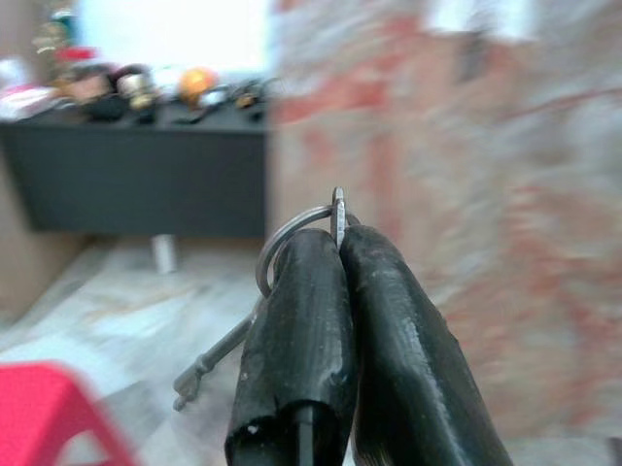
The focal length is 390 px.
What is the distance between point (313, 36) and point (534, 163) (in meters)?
0.285

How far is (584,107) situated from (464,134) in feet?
0.429

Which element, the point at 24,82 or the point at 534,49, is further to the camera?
the point at 24,82

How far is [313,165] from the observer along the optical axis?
426 millimetres

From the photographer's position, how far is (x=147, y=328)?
1.112 meters

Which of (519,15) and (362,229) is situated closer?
(362,229)

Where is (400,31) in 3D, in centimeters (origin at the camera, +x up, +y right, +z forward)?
(18.4, 8.7, 36.9)

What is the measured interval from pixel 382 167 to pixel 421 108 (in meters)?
0.073

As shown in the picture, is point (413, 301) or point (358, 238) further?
point (358, 238)

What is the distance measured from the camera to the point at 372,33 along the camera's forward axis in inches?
14.50

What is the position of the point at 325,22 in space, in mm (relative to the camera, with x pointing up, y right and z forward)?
(189, 14, 362)

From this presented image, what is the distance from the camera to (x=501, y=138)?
42.5 cm

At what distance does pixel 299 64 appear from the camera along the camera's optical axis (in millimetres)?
377

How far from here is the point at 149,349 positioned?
3.435ft

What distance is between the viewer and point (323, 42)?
0.369 metres

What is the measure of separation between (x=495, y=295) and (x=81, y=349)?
1.028m

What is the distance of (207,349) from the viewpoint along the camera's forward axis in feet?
3.467
